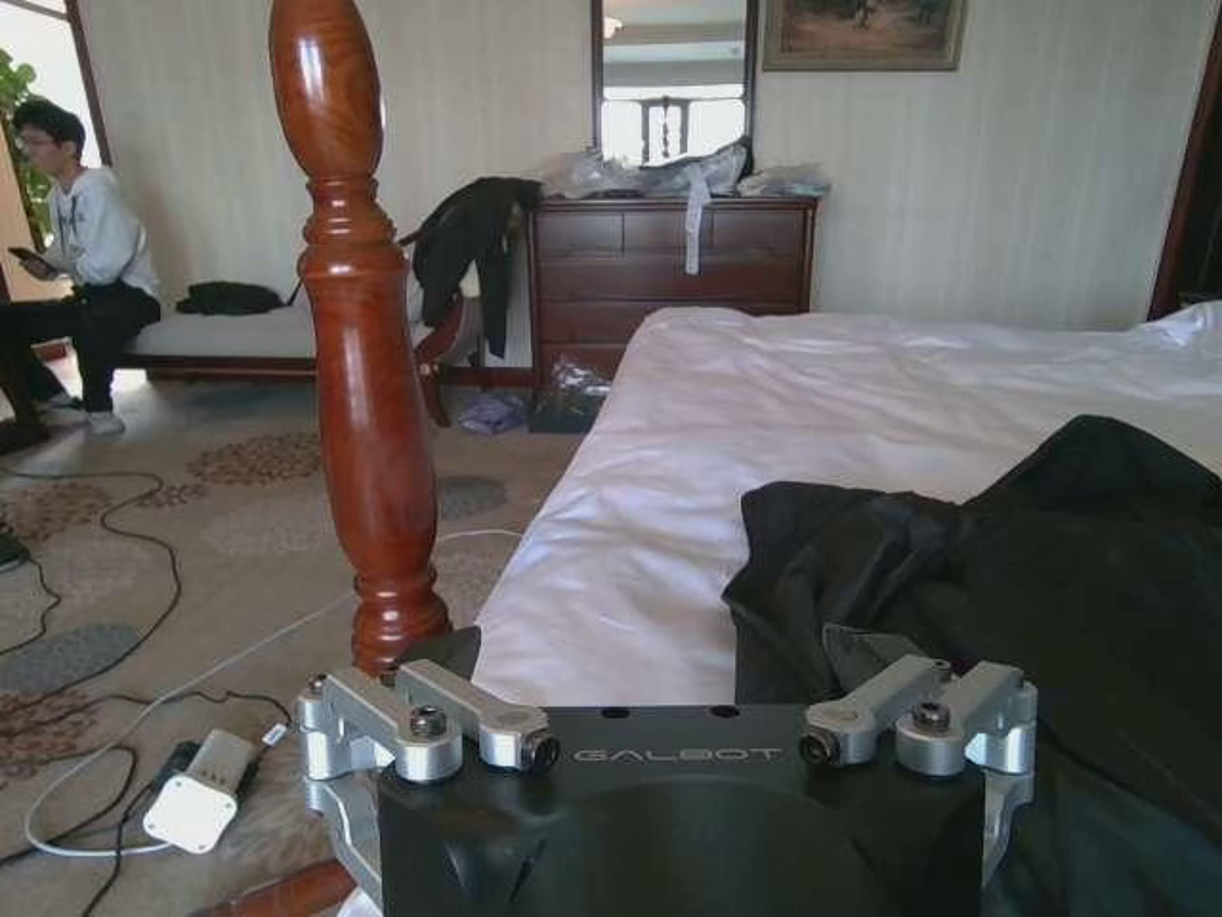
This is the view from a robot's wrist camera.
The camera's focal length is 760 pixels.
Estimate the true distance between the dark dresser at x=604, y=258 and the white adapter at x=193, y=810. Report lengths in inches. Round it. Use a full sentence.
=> The distance from the dark dresser at x=604, y=258 to the white adapter at x=193, y=810 is 98 inches.
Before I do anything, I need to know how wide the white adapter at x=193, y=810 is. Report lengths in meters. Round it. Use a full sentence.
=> The width across the white adapter at x=193, y=810 works out to 0.10 meters.
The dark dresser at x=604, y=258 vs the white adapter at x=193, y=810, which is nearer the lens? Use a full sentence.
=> Looking at the dark dresser at x=604, y=258 and the white adapter at x=193, y=810, what sits nearer the lens is the white adapter.
